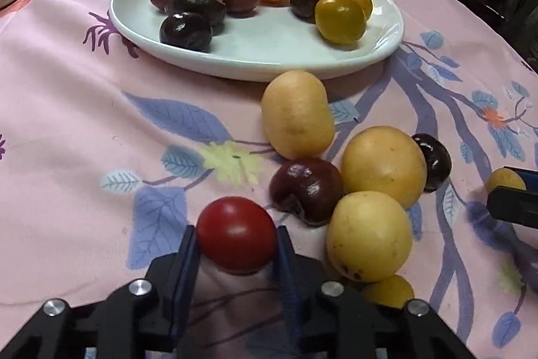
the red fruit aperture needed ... 1.3in
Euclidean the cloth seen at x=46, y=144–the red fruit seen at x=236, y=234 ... 5.4in
